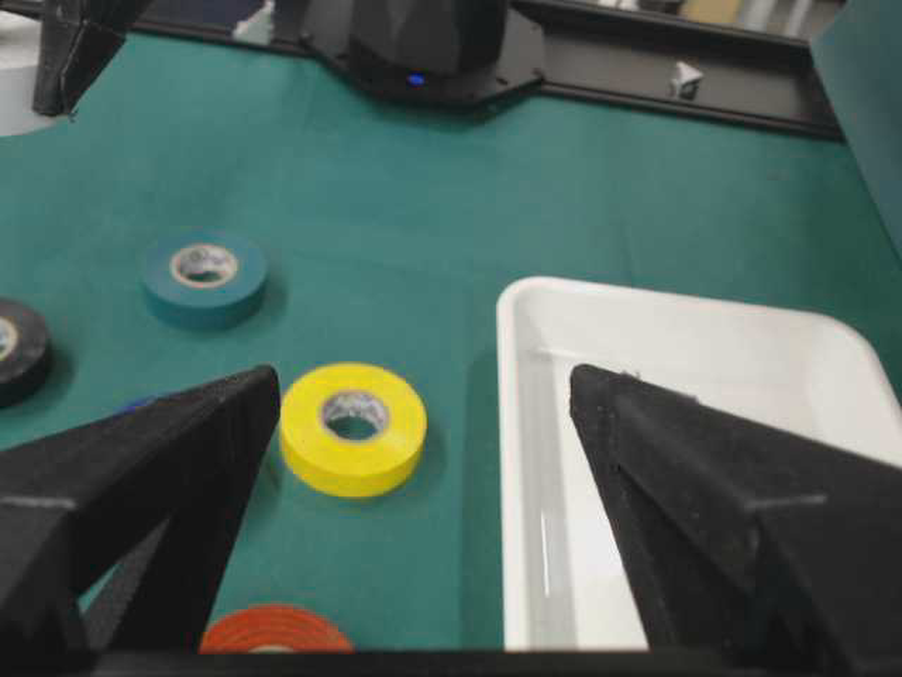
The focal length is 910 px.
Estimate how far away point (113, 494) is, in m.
0.093
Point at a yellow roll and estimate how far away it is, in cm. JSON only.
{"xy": [353, 468], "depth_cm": 43.1}
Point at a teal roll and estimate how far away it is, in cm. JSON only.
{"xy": [205, 278], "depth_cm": 52.6}
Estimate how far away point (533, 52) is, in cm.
76.6
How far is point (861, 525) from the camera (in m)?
0.083
